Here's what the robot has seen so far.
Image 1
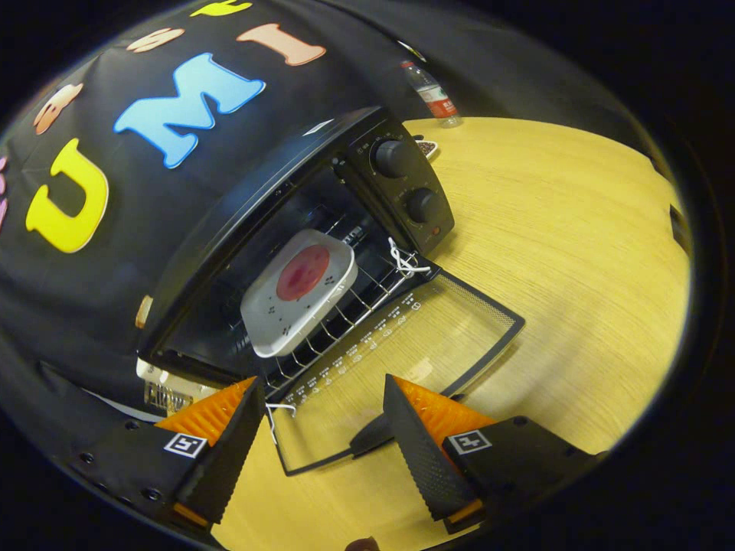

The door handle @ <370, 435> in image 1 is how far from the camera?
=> 0.169 meters.
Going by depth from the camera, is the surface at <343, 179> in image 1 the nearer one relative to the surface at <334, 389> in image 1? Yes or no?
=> Yes.
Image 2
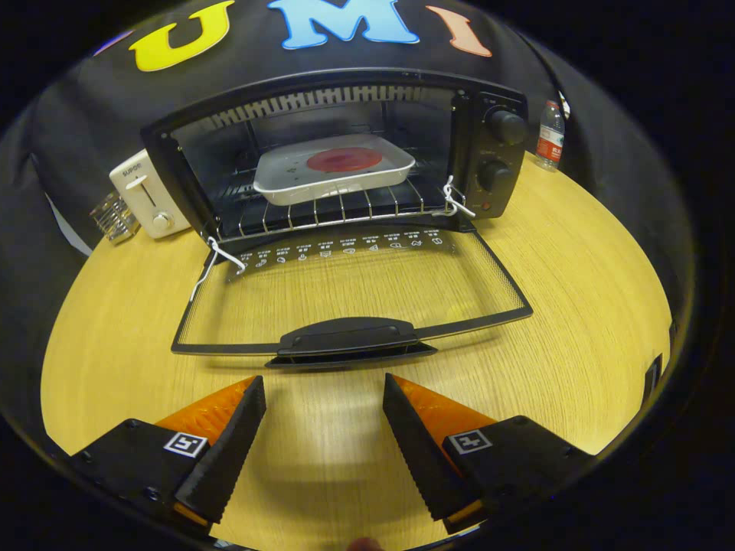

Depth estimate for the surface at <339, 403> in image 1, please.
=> 0.218 meters.
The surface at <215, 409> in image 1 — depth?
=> 0.084 meters.
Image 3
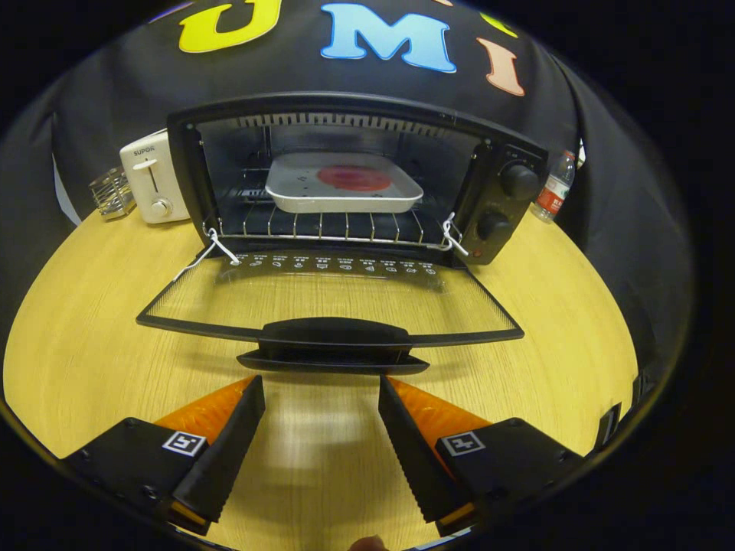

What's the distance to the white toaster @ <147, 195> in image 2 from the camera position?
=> 0.206 meters.
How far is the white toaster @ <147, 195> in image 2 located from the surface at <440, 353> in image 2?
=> 0.388 meters.
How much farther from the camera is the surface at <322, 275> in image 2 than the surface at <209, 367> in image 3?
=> 0.077 meters.
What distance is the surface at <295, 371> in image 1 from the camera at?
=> 0.225 meters.
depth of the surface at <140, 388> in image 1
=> 0.464 meters.
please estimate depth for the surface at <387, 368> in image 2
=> 0.159 meters.
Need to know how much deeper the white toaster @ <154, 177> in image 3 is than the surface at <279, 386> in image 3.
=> 0.052 meters.
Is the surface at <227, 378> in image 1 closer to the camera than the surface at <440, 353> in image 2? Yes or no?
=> No.
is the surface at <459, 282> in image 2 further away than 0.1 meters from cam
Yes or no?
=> Yes.
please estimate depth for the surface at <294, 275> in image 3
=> 0.233 meters.
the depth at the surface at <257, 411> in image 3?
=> 0.113 meters.
